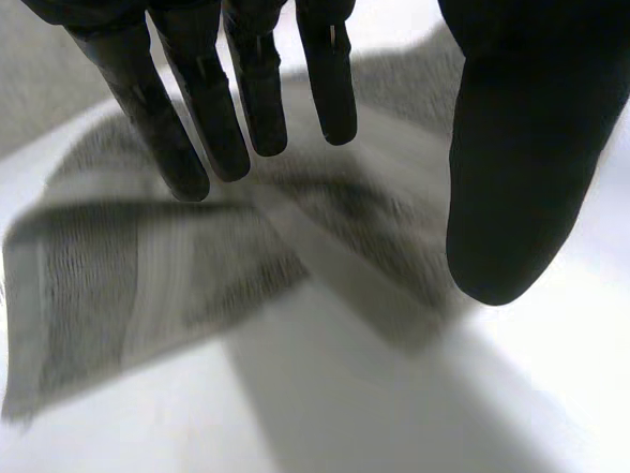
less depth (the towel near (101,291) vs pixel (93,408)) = pixel (93,408)
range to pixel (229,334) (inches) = 8.2
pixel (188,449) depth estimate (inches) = 6.9
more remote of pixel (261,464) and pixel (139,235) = pixel (139,235)
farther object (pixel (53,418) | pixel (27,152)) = pixel (27,152)
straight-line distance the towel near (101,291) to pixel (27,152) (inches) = 20.6
